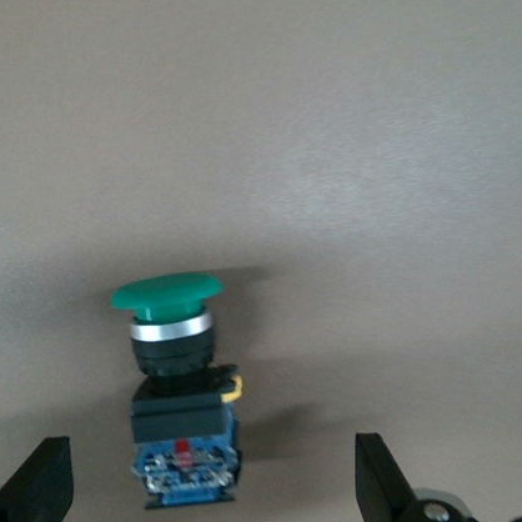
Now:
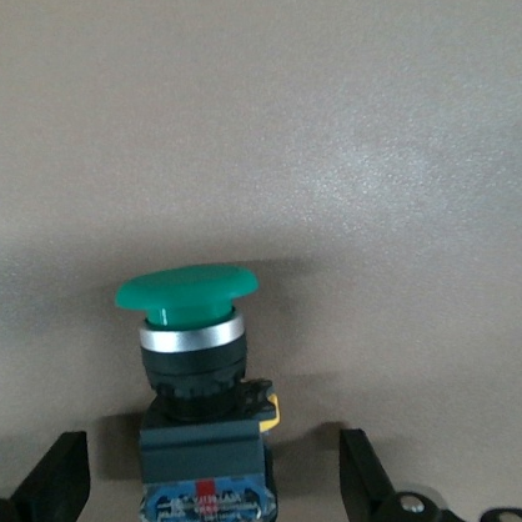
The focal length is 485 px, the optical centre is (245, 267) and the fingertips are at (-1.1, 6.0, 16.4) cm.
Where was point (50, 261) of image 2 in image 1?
[59, 271]
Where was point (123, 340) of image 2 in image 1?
[117, 333]
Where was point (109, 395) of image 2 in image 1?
[107, 377]
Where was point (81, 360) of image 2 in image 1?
[86, 350]
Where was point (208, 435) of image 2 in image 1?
[183, 404]
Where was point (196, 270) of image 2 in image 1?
[174, 277]
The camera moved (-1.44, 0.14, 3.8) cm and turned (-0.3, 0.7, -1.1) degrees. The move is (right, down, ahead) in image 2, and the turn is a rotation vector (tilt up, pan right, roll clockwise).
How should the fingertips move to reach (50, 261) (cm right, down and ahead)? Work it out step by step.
In image 1: (59, 271)
Lens distortion: small
With the camera's turn undone = (59, 271) rotated by (0.3, -0.7, 1.1) degrees = (52, 265)
Disparity in y = 265 - 261 = 4 px, too small to triangulate
Estimated depth ≈ 15.5 cm
Right of the camera = (x - centre x) · depth / focal length = (50 - 245) · 15.5 / 485 = -6.2 cm
Down from the camera = (y - centre y) · depth / focal length = (261 - 267) · 15.5 / 485 = -0.2 cm
From the fingertips = (right, down, depth) - fingertips = (-6.2, -0.2, 15.5) - (-1.1, 6.0, 16.4) = (-5.1, -6.2, -0.9) cm
Would closing now pinch that exact spot? no
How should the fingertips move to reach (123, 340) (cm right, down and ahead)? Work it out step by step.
In image 1: (117, 333)
Lens distortion: small, but there's too little parallax to triangulate reliably
Estimated depth ≈ 15.7 cm
Right of the camera = (x - centre x) · depth / focal length = (123 - 245) · 15.7 / 485 = -3.9 cm
Down from the camera = (y - centre y) · depth / focal length = (340 - 267) · 15.7 / 485 = 2.4 cm
From the fingertips = (right, down, depth) - fingertips = (-3.9, 2.4, 15.7) - (-1.1, 6.0, 16.4) = (-2.8, -3.6, -0.7) cm
Would closing now pinch that exact spot? no
